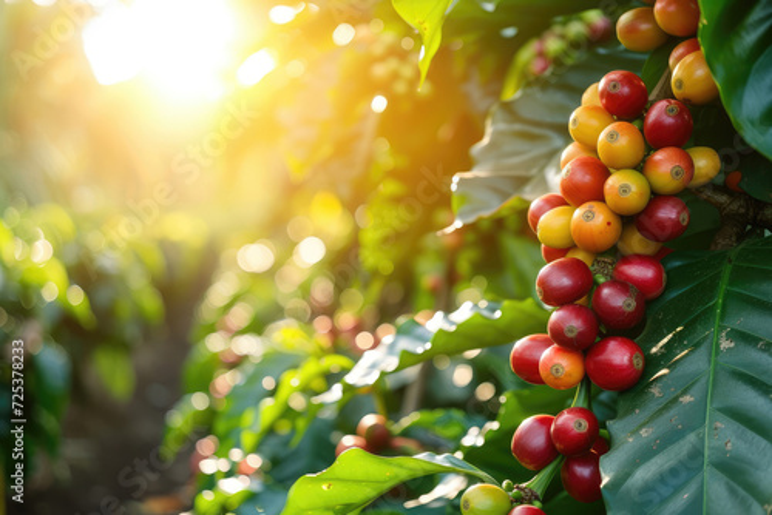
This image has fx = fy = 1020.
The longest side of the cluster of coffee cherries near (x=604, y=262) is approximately 0.109 m.
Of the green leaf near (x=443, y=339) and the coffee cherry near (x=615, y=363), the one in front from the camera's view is the coffee cherry.
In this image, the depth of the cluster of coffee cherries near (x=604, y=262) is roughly 0.277 m.
